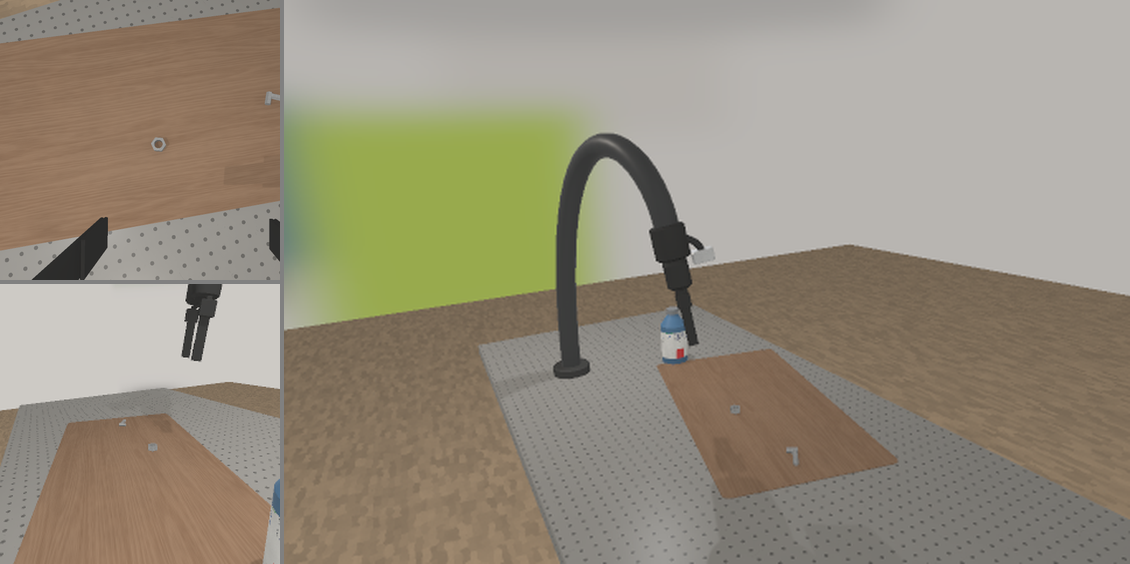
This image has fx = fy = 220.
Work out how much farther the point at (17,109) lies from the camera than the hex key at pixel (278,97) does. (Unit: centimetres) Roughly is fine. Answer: Roughly 7 cm.
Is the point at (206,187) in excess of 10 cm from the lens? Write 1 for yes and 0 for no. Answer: 1
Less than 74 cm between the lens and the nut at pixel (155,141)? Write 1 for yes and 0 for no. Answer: 1
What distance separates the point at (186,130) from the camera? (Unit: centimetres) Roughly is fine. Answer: Estimated at 33 cm.
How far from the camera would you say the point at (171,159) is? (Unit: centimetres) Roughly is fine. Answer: Around 32 cm.
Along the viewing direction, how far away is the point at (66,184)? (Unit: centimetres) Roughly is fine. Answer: Its depth is about 34 cm.
